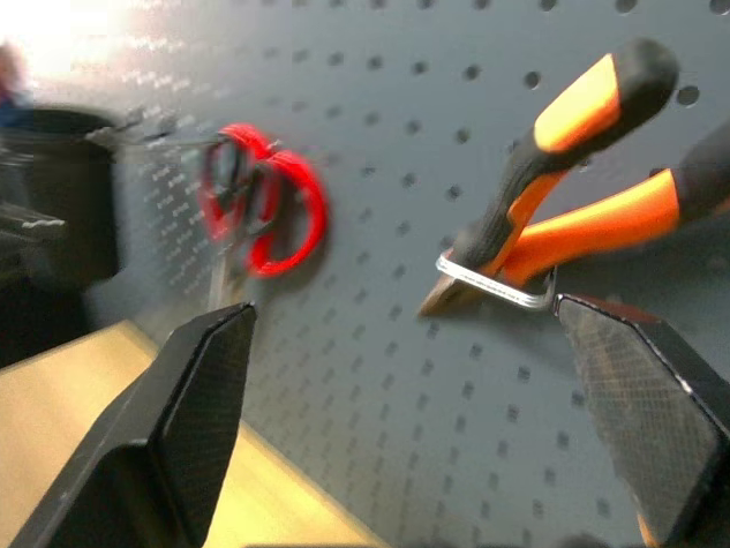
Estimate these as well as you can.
Query: For this image, determine the depth of the surface at column 676, row 267. [centimeters]
Result: 14.9 centimetres
Query: What's the distance to the surface at column 285, row 36 from the camera position (centimeters)?
Result: 22.9 centimetres
Query: please estimate depth for the surface at column 296, row 205
[centimeters]
Result: 25.9 centimetres
Query: Could you figure out which of the surface at column 234, row 219 and the surface at column 669, row 211 is farther away?
Result: the surface at column 234, row 219
Query: Please determine how far apart the surface at column 669, row 211 and the surface at column 285, row 36 are. [centimeters]
Result: 19.2 centimetres
Query: closer to camera: the surface at column 473, row 28 or the surface at column 263, row 531?
Result: the surface at column 473, row 28
Query: What is the distance between the surface at column 296, row 205 and the surface at column 263, row 531, measured point to point (centimeters)?
Result: 23.3 centimetres
